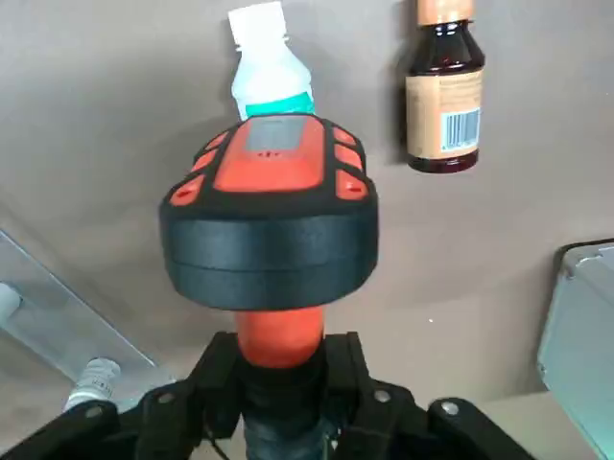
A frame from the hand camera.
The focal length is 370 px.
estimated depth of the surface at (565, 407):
34.6 centimetres
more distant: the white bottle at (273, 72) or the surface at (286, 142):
the white bottle at (273, 72)
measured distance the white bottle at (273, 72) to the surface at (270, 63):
0.5 centimetres
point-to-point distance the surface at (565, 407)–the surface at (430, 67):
34.1 centimetres
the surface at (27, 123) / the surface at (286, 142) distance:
20.9 centimetres
